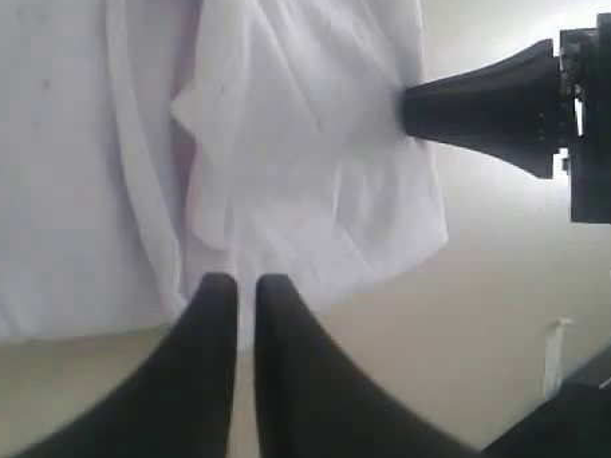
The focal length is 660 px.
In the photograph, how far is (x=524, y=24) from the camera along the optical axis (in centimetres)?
47.3

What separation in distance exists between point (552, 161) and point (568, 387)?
0.722 feet

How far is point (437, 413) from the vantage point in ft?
1.237

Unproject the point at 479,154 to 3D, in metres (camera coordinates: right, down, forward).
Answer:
(0.110, -0.047, 0.424)

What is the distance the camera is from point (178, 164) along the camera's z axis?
9.29 inches

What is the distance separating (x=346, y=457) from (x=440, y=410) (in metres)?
0.326

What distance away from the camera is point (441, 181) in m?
0.395

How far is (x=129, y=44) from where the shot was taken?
0.225 m

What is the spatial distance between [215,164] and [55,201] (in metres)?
0.053

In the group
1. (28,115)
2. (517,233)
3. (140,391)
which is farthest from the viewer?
(517,233)

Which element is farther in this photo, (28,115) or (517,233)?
(517,233)

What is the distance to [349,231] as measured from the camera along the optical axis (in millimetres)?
304

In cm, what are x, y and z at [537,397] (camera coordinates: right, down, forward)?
(15.1, 10.9, 45.5)

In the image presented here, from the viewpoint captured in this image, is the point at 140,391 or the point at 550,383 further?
the point at 550,383

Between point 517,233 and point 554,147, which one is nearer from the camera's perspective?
point 554,147

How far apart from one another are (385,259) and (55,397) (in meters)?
0.157

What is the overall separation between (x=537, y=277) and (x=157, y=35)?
33.0 centimetres

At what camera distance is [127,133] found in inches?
8.70

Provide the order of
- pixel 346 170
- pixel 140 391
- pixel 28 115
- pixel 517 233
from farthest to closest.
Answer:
pixel 517 233
pixel 346 170
pixel 28 115
pixel 140 391

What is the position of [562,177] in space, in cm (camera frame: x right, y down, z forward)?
(18.7, -3.9, 49.8)

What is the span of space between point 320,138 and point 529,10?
0.274 meters

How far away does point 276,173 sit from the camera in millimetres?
269

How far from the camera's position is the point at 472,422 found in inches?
15.72
